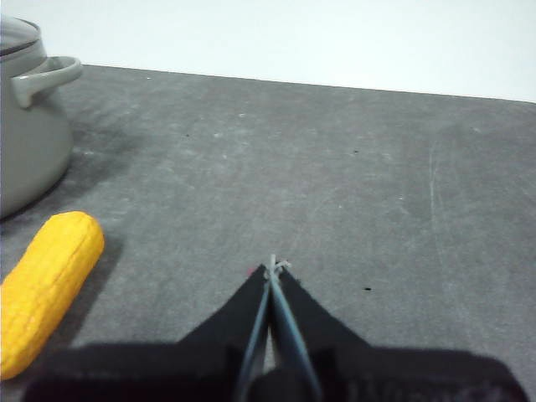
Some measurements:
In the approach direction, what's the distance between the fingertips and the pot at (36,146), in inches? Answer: ~8.4in
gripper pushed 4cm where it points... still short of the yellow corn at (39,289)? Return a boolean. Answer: True
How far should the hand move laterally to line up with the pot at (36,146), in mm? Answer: Left by 202mm
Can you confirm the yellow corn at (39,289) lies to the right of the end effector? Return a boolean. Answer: False
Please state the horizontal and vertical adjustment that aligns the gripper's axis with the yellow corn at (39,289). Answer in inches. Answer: Left by 5.6in; down by 2.4in
